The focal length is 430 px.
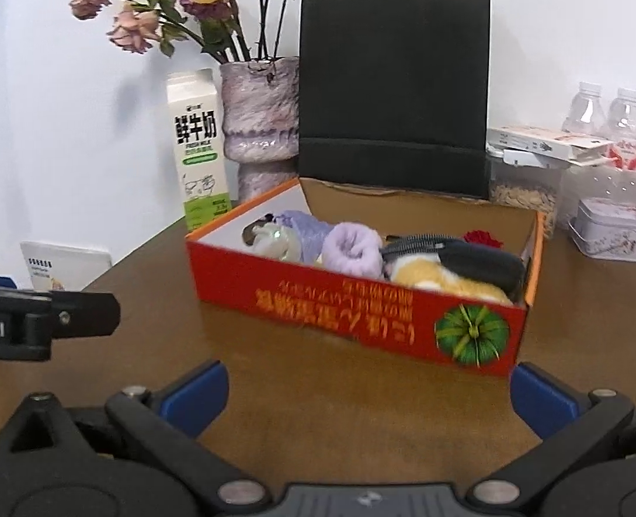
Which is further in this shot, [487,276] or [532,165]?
[532,165]

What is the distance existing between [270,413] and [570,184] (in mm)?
506

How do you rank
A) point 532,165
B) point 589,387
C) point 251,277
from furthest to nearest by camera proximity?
1. point 532,165
2. point 251,277
3. point 589,387

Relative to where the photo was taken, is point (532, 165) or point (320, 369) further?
point (532, 165)

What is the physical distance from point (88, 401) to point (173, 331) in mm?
114

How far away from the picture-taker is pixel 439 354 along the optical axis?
33.2 centimetres

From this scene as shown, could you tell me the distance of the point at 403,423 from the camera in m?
0.285

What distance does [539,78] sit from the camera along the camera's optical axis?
533 millimetres

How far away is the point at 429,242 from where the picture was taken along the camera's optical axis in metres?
0.382

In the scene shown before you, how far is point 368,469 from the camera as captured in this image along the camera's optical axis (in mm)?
252

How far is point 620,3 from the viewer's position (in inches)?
17.06

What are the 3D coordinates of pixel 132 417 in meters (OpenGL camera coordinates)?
(-0.038, -0.031, -0.077)

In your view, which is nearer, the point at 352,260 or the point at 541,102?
the point at 352,260

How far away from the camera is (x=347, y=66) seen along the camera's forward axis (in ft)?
1.710

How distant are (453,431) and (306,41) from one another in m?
0.492

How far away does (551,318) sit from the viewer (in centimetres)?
37.8

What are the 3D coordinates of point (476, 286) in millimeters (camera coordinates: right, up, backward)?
(125, -22, -326)

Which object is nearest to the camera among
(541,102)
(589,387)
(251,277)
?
(589,387)

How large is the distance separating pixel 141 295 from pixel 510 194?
1.561ft

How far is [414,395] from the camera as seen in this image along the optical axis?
0.309 meters

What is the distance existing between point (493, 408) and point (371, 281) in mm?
133

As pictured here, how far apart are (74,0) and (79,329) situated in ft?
1.987

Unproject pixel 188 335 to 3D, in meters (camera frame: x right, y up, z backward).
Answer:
(-0.124, -0.072, -0.397)
